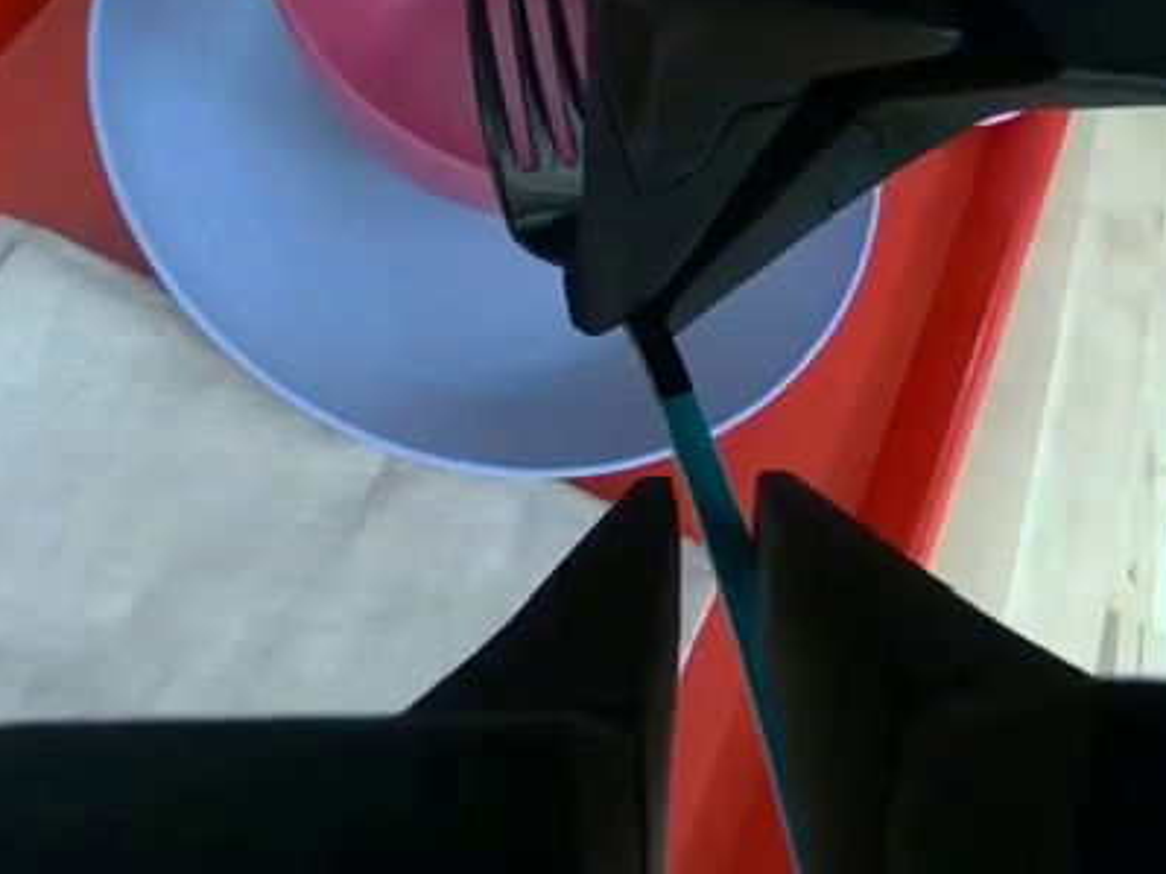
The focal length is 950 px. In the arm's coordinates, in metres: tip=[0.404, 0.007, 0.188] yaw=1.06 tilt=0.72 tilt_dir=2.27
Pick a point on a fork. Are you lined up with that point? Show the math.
Fork: at (545, 182)
Going straight down, the gripper lands at: (462, 593)
Offset right in the image ≈ -0.012 m, ignoring height (the point only appears right of the landing spot because of the viewpoint)
Offset up in the image ≈ 0.059 m
Image right, in the arm's axes = (cos(yaw), sin(yaw)) = (cos(1.06), sin(1.06)) = (0.489, 0.872)
Image up, in the arm's axes = (-sin(yaw), cos(yaw)) = (-0.872, 0.489)
Move = offset right × image right + offset up × image up = -0.012 × (0.489, 0.872) + 0.059 × (-0.872, 0.489) = (-0.057, 0.018) m
New position = tip + move = (0.404, 0.007) + (-0.057, 0.018) = (0.347, 0.025) m
Distance to move = √((-0.057)² + 0.018²) = 0.060 m
Lined up (within 0.02 m)? 0.060 ≥ 0.02, so no
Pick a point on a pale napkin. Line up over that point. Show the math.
Pale napkin: at (77, 536)
Going straight down, the gripper lands at: (462, 593)
Offset right in the image ≈ -0.103 m
Offset up in the image ≈ 0.012 m
Image right, in the arm's axes = (cos(yaw), sin(yaw)) = (cos(1.06), sin(1.06)) = (0.489, 0.872)
Image up, in the arm's axes = (-sin(yaw), cos(yaw)) = (-0.872, 0.489)
Move = offset right × image right + offset up × image up = -0.103 × (0.489, 0.872) + 0.012 × (-0.872, 0.489) = (-0.061, -0.084) m
New position = tip + move = (0.404, 0.007) + (-0.061, -0.084) = (0.343, -0.077) m
Distance to move = √((-0.061)² + (-0.084)²) = 0.104 m
Already lined up (within 0.02 m)? 0.104 ≥ 0.02, so no
